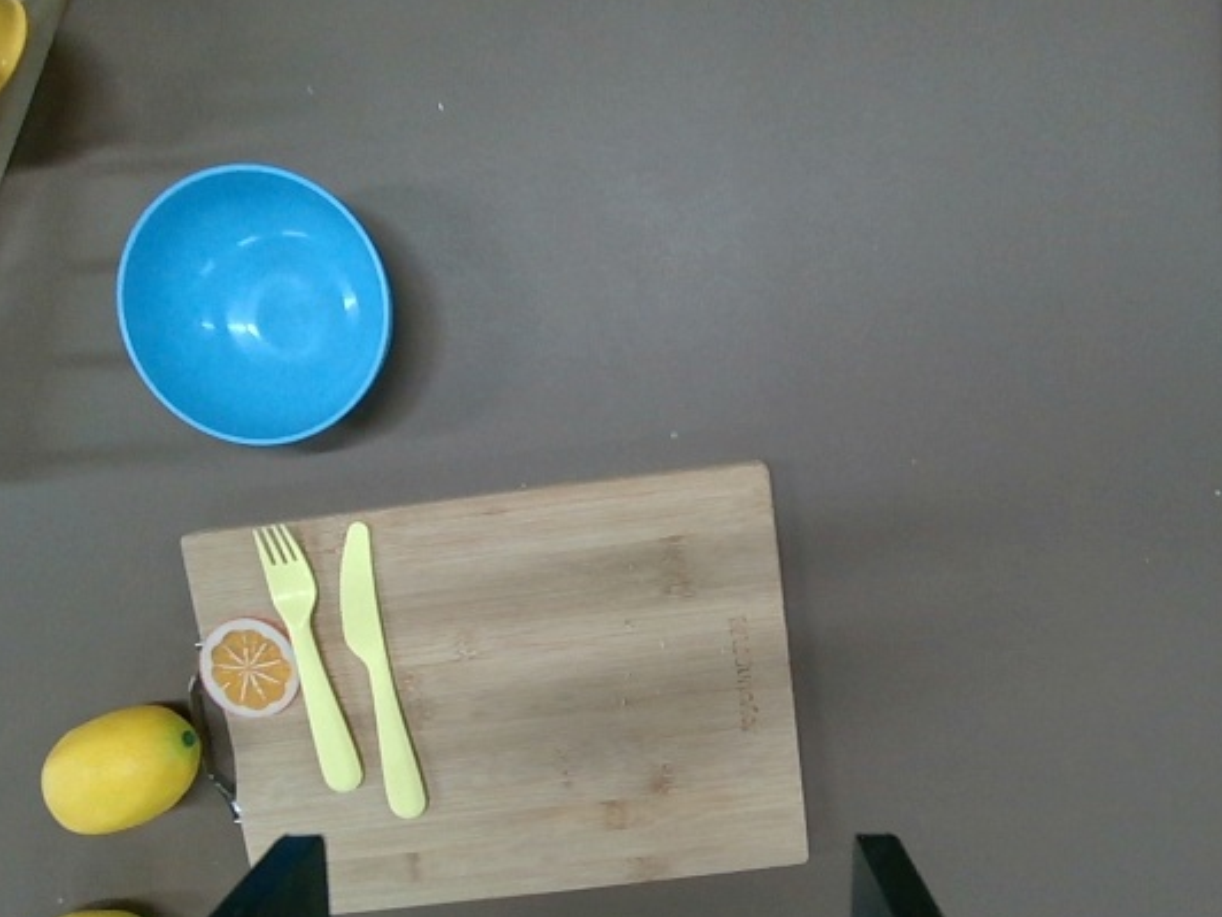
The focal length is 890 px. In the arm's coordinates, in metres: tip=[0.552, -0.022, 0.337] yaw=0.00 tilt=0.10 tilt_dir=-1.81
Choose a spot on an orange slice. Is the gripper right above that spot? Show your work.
Orange slice: pixel (251, 674)
Spot straight below the gripper: (643, 517)
Error right in the image ~ -0.224 m
Error up in the image ~ -0.084 m
Image right, in the arm's axes = (cos(yaw), sin(yaw)) = (cos(0.00), sin(0.00)) = (1.000, 0.000)
Image up, in the arm's axes = (-sin(yaw), cos(yaw)) = (0.000, 1.000)
Move = error right * image right + error up * image up = -0.224 * (1.000, 0.000) + (-0.084) * (0.000, 1.000) = (-0.224, -0.084) m
Goal = tip + move = (0.552, -0.022) + (-0.224, -0.084) = (0.328, -0.106) m
Length of the move = sqrt((-0.224)**2 + (-0.084)**2) = 0.239 m
Lined up (within 0.02 m)? 0.239 >= 0.02, so no
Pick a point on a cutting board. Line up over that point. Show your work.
Cutting board: pixel (586, 640)
Spot straight below the gripper: (643, 517)
Error right in the image ~ -0.033 m
Error up in the image ~ -0.069 m
Image right, in the arm's axes = (cos(yaw), sin(yaw)) = (cos(0.00), sin(0.00)) = (1.000, 0.000)
Image up, in the arm's axes = (-sin(yaw), cos(yaw)) = (0.000, 1.000)
Move = error right * image right + error up * image up = -0.033 * (1.000, 0.000) + (-0.069) * (0.000, 1.000) = (-0.033, -0.069) m
Goal = tip + move = (0.552, -0.022) + (-0.033, -0.069) = (0.519, -0.091) m
Length of the move = sqrt((-0.033)**2 + (-0.069)**2) = 0.076 m
Already lined up (within 0.02 m)? 0.076 >= 0.02, so no
